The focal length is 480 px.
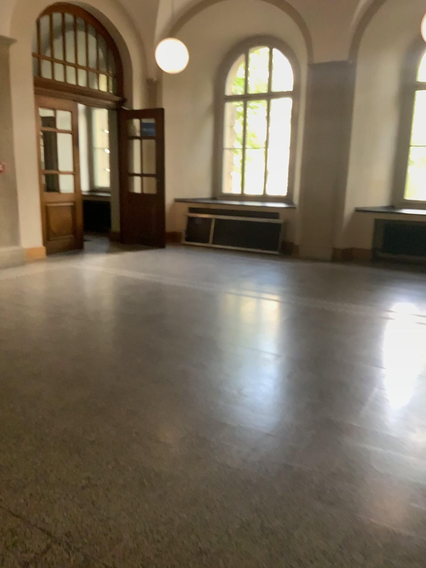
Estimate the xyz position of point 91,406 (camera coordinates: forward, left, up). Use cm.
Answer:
(301, 76, -81)

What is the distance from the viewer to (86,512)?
6.84 ft

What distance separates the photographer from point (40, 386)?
329 centimetres

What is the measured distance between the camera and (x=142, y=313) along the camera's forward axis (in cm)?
486

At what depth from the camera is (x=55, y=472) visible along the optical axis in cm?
235

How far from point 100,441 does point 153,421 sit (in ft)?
1.15

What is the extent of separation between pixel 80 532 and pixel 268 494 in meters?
0.85

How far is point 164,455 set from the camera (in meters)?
2.52

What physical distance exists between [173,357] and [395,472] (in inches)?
74.9

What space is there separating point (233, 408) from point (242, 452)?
0.49m

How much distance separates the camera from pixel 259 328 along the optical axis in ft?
15.0

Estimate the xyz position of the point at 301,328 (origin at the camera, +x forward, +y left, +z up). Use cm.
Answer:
(462, -87, -49)

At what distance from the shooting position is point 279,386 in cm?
336

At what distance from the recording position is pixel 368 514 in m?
2.11

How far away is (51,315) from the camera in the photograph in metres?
4.78

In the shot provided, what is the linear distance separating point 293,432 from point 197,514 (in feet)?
2.86

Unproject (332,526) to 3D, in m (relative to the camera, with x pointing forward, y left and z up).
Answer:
(2.04, -0.52, -1.06)
